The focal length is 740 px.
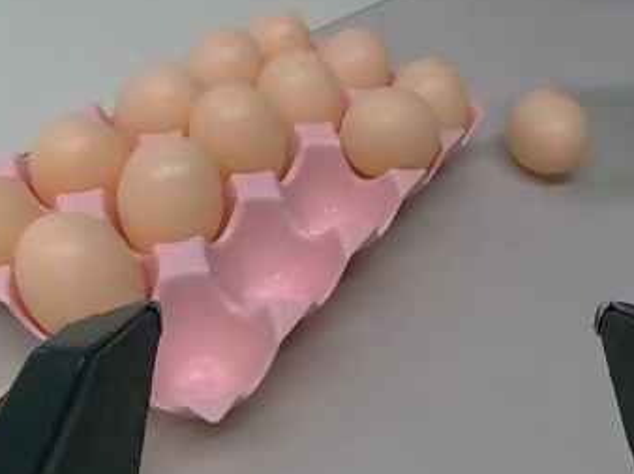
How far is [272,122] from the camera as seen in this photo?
0.298 meters

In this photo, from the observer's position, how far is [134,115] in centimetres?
30.3

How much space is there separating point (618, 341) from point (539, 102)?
0.928ft

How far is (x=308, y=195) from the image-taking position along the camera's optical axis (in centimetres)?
30.2

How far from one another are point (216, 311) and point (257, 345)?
21 millimetres

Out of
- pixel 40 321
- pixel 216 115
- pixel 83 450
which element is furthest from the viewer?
pixel 216 115

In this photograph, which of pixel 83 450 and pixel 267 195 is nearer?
pixel 83 450

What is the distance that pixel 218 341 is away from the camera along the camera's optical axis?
0.244m

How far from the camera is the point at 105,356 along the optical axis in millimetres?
79

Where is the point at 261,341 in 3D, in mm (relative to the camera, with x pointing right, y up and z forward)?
(-18, -34, 234)

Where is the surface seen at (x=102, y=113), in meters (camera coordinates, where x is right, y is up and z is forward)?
(-0.090, 0.051, 0.311)

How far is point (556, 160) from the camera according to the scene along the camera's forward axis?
355 mm

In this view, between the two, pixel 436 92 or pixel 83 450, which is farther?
pixel 436 92

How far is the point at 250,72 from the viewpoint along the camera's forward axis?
0.337 m

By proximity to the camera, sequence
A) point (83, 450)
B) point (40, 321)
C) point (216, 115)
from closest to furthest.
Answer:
1. point (83, 450)
2. point (40, 321)
3. point (216, 115)

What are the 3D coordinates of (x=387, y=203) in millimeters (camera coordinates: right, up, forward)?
(27, 13, 290)

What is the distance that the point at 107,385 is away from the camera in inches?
3.05

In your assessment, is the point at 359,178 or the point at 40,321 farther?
the point at 359,178

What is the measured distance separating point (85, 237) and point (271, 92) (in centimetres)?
12.1

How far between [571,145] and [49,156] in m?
0.233

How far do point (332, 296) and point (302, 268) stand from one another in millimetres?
23

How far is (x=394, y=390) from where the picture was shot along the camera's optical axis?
0.821ft

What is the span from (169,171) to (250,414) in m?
0.089
